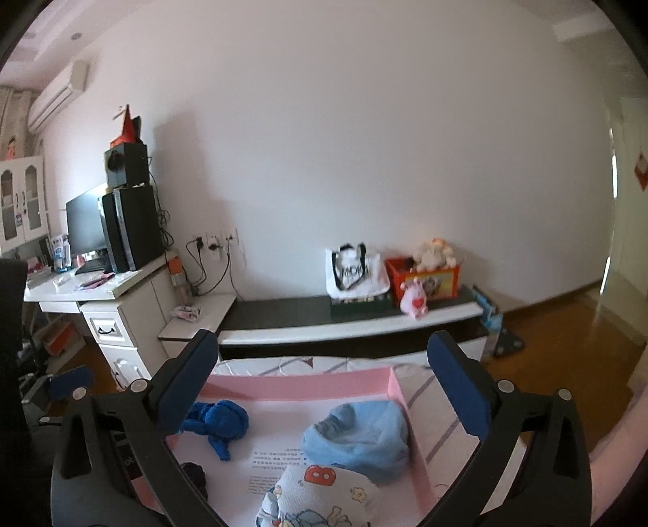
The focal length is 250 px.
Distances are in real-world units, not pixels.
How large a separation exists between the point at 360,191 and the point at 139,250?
3.780 feet

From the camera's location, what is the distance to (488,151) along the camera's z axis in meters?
1.145

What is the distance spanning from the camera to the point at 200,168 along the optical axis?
115.2 centimetres

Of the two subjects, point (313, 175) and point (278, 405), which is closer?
point (278, 405)

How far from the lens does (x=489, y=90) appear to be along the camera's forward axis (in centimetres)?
101.0

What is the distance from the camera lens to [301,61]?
3.281ft

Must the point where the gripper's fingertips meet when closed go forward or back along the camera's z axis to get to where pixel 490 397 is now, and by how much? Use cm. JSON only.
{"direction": "back", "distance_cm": 7.0}

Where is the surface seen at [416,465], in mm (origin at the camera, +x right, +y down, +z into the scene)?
(93, 199, 169)

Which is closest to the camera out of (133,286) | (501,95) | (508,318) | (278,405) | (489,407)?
(489,407)

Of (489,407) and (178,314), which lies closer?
(489,407)

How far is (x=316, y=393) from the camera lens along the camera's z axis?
0.304 metres

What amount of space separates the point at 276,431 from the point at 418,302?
37.52 inches

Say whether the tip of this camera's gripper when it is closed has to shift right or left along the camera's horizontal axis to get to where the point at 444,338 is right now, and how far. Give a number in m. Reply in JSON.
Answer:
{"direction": "right", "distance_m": 0.053}

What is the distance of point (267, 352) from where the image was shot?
1.077 metres

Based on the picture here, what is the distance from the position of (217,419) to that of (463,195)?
1.479m

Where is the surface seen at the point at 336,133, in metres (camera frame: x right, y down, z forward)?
(0.074, -0.639, 1.129)

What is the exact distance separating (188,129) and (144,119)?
368 millimetres

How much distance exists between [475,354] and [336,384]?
1150 millimetres

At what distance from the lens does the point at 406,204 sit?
1.244 meters

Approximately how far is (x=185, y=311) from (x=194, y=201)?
0.589 metres

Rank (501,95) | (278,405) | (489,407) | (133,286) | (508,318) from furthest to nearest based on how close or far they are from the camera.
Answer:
(508,318), (501,95), (133,286), (278,405), (489,407)

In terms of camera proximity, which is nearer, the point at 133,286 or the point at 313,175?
the point at 133,286

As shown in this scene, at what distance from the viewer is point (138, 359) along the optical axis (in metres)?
0.849

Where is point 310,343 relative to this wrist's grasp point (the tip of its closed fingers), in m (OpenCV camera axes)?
(-0.050, 0.315, 0.911)

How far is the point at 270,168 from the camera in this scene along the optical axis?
1173 mm

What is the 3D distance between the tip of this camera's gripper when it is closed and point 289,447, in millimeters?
212

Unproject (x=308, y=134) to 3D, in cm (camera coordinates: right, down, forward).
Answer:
(-6.7, -62.9, 112.9)
